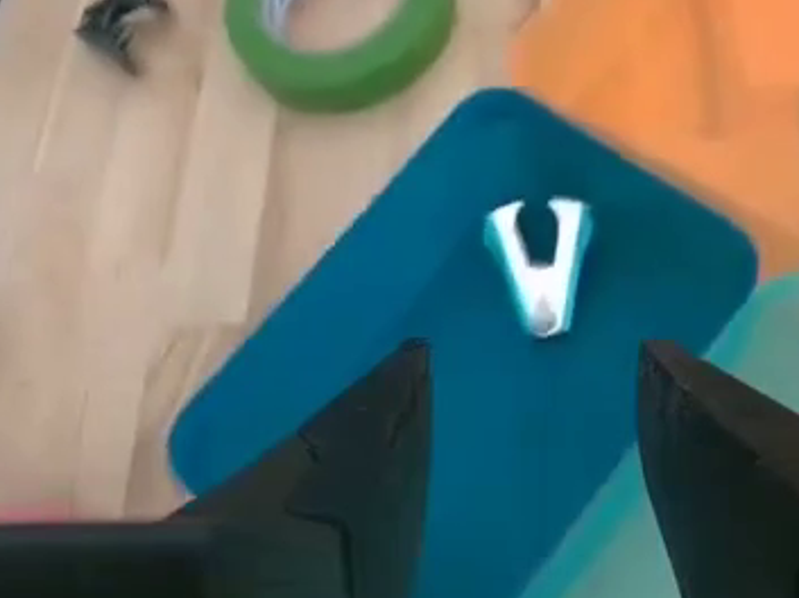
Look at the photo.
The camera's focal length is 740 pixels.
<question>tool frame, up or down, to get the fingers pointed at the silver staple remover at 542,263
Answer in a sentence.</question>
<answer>Go down.</answer>
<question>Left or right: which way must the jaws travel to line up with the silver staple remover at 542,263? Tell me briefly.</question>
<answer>Looks like right.</answer>
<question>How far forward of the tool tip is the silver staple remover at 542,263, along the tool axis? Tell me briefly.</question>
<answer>About 0.190 m, forward only.</answer>
